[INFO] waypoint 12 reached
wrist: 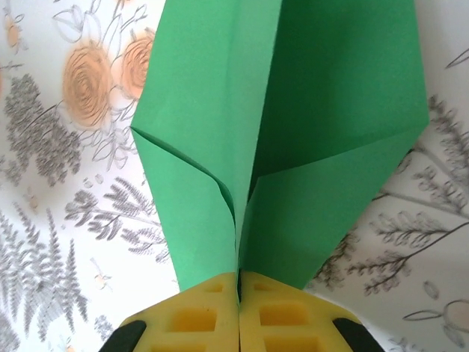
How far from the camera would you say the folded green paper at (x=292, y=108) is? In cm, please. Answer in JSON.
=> {"estimate_cm": 8.9}
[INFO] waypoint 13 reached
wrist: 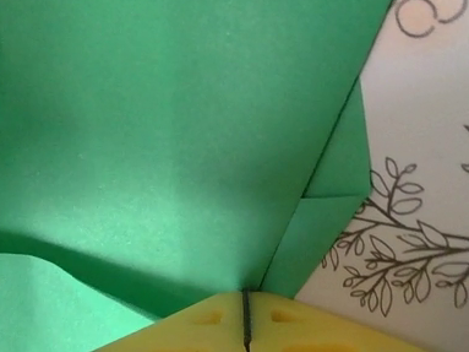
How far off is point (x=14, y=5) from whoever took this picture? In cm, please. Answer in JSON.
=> {"estimate_cm": 8.7}
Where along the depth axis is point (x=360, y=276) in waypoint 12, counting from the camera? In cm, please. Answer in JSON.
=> {"estimate_cm": 8.9}
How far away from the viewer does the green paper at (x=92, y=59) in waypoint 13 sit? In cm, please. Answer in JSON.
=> {"estimate_cm": 8.4}
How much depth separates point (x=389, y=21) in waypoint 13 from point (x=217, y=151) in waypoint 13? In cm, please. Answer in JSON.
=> {"estimate_cm": 2.1}
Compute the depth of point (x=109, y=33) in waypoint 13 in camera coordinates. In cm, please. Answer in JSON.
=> {"estimate_cm": 8.1}
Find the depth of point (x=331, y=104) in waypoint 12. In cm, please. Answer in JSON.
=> {"estimate_cm": 8.4}
